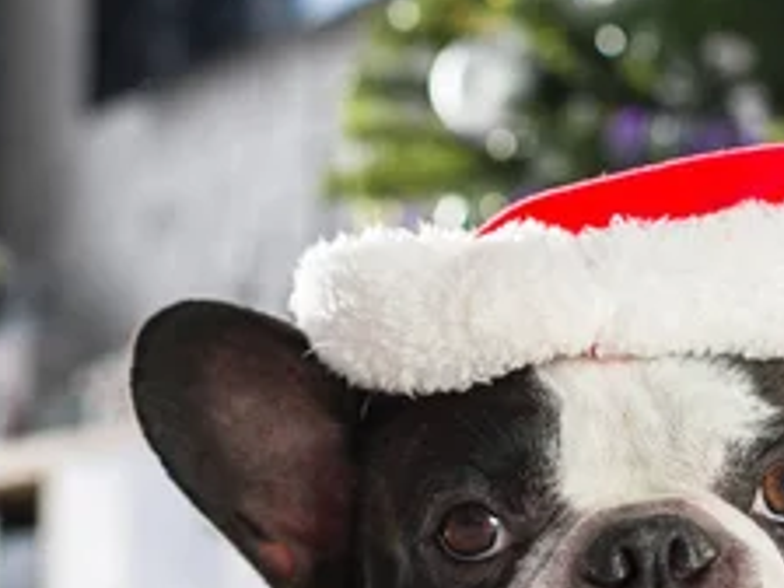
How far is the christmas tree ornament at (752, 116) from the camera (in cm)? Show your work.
Edge pixels: (740, 83), (761, 143)
Real span: about 6.7 cm
Span in pixels = sqrt((761 - 740)^2 + (143 - 83)^2) = 64 px
Focal length: about 2110 px
Distance from the camera = focal length * real span / span in pixels = 2110 * 6.7 / 64 = 220.9 cm
